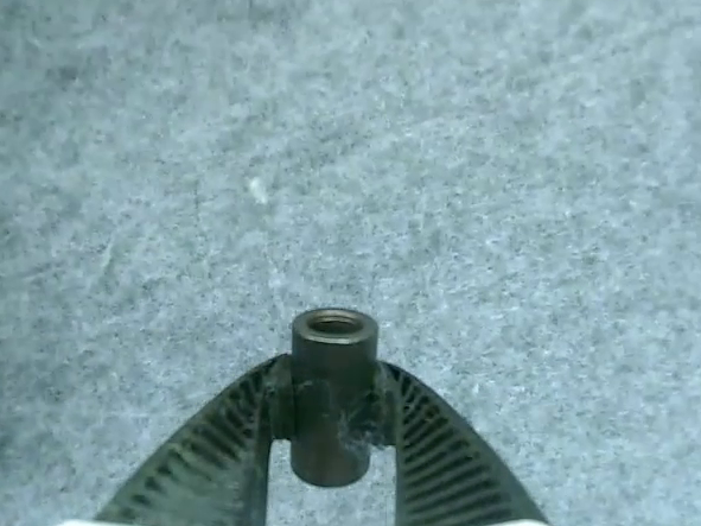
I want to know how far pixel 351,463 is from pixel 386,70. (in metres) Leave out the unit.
0.124
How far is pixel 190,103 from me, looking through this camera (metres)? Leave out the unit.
0.182
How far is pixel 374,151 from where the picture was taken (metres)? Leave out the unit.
0.175
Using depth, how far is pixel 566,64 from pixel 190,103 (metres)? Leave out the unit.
0.124
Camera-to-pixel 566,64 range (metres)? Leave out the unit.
0.172
